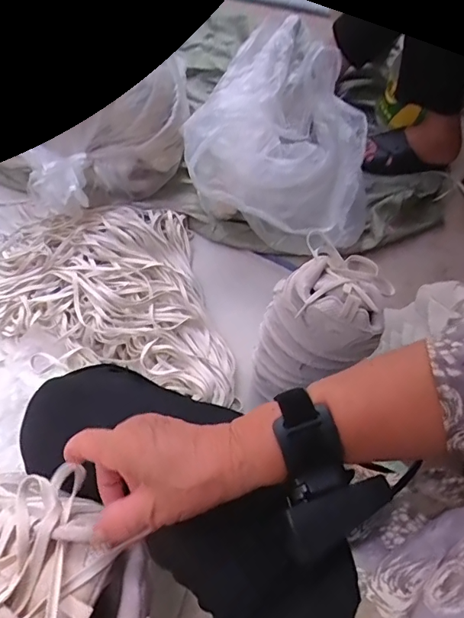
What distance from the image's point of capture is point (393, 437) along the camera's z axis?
28.5 cm

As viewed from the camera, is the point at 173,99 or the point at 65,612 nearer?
the point at 65,612

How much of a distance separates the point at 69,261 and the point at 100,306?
13.3 centimetres

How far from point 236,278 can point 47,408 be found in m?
0.587

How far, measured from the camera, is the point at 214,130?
834mm

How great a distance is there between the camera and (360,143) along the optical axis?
0.946 metres

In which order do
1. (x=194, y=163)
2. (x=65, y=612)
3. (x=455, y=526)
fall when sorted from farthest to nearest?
(x=194, y=163)
(x=65, y=612)
(x=455, y=526)

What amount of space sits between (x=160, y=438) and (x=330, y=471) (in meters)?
0.109

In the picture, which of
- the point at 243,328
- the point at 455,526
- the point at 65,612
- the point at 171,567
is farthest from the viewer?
the point at 243,328

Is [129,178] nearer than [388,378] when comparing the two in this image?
No

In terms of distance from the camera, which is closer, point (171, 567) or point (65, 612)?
point (65, 612)

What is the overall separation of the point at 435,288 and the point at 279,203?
1.071 feet

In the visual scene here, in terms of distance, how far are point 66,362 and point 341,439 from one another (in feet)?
2.145

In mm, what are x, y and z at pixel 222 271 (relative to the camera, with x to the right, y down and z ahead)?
(-20, -76, 964)

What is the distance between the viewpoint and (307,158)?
0.856 meters

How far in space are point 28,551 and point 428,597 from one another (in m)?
0.246

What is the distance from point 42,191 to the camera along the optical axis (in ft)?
2.797

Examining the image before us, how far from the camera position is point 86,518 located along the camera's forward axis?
1.086 ft

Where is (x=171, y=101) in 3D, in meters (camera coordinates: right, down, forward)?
(-0.113, -0.385, 0.876)

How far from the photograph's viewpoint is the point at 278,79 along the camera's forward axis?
0.919m

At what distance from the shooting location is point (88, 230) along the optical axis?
91.6cm

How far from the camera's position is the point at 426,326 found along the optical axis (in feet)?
2.242

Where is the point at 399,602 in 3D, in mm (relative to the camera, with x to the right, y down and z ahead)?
(84, 148, 237)
